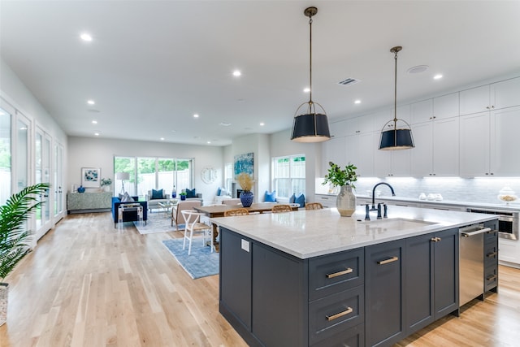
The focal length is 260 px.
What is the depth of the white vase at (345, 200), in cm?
278.7
